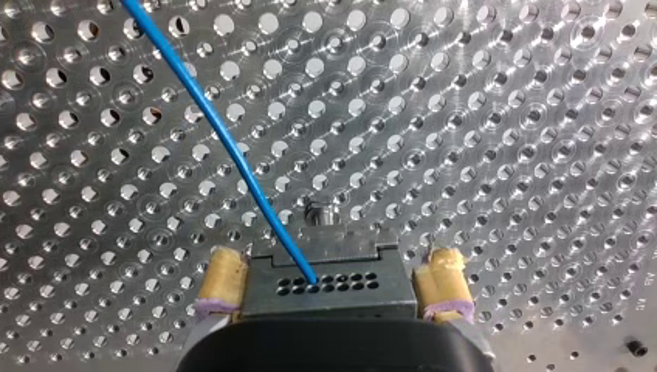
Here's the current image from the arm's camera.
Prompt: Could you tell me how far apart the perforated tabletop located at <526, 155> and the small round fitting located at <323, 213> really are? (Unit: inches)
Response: ~4.4 inches

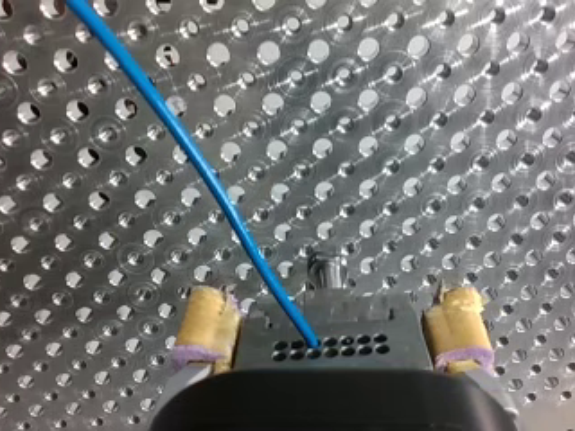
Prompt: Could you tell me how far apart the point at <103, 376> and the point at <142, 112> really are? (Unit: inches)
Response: ~5.8 inches

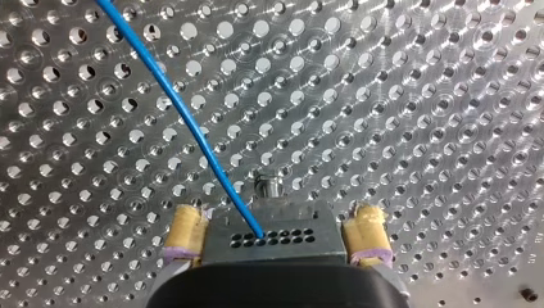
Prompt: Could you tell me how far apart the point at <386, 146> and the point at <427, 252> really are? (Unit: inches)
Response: ~3.9 inches

